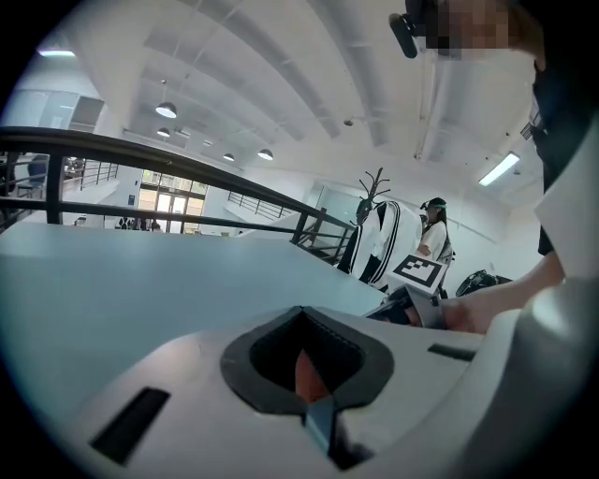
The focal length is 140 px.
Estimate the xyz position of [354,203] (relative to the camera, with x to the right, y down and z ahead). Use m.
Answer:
(1.811, -1.132, 4.538)

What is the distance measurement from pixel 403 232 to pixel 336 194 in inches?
178.06

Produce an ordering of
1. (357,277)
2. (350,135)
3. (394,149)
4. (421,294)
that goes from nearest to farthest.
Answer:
(421,294)
(357,277)
(394,149)
(350,135)

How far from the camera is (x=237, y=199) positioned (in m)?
6.164

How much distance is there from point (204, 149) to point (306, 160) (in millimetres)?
4485

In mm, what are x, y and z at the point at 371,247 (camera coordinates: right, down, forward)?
(332, 50, 624)

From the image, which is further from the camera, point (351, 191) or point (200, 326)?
point (351, 191)

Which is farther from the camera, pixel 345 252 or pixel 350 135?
pixel 350 135

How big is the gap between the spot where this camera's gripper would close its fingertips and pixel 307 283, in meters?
0.354

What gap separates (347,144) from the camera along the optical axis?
3971 millimetres

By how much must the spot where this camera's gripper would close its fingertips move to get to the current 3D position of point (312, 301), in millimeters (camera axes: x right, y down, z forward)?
(23, 119, 245)

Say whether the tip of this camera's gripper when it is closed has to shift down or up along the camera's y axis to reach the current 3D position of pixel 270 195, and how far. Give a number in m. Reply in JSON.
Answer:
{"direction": "up", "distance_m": 0.304}

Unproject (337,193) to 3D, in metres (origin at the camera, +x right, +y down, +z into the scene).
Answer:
(1.302, -1.552, 4.798)

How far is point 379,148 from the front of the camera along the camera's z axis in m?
3.501

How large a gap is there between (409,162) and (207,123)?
699.2 cm

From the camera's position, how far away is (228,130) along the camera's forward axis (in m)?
4.476

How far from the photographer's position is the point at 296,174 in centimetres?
496.6

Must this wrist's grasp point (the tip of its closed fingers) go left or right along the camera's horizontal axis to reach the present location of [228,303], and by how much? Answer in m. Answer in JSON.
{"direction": "left", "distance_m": 0.148}

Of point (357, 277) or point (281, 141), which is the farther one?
point (281, 141)

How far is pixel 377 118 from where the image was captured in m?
2.446

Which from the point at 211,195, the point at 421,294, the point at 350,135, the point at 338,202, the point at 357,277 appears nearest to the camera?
the point at 421,294

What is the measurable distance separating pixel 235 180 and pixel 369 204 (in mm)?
1359

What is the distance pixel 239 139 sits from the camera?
5.137 m

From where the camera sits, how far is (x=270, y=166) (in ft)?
18.016

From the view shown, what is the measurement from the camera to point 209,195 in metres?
5.769

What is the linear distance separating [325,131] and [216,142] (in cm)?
459.9

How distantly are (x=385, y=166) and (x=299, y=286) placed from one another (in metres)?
4.454
